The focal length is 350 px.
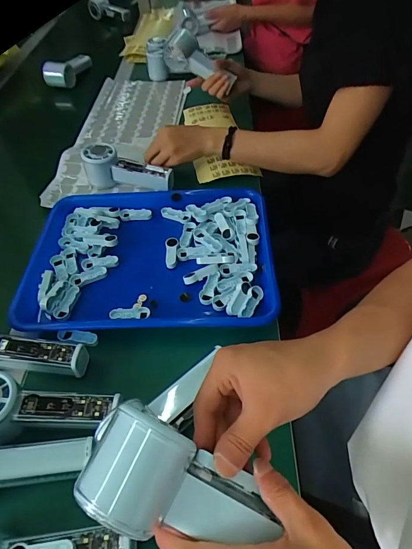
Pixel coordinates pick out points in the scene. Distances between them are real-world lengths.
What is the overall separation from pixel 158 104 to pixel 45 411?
0.66 m

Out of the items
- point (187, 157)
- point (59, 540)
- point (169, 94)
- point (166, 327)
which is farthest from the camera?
point (169, 94)

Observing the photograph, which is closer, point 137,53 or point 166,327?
point 166,327

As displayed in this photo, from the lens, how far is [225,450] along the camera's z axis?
0.23 meters

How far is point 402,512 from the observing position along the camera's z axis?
270mm

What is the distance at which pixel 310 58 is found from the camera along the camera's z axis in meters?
0.62

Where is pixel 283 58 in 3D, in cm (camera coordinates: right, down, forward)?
(22.2, -61.5, 99.9)

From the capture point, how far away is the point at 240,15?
0.91 m

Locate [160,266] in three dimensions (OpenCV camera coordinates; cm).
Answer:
(-6.5, -1.1, 49.6)

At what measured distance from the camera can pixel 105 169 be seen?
0.57 m

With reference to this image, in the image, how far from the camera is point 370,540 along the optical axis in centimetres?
32.8

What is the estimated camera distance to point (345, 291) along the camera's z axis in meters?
0.88

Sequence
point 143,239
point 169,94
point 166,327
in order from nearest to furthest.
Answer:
point 166,327
point 143,239
point 169,94

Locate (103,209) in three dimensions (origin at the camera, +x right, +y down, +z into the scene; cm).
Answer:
(-15.8, -10.0, 54.3)

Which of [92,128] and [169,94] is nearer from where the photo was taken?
[92,128]

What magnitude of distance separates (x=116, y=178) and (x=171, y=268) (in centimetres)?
20.5

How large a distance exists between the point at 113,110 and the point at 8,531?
71.3 centimetres

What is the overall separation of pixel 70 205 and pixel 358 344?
0.46 meters

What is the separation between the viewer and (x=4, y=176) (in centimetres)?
98.2

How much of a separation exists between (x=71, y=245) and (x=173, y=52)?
1.333ft

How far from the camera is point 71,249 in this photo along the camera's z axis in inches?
19.94

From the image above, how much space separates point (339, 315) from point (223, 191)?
55.0 cm

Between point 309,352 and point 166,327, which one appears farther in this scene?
point 166,327
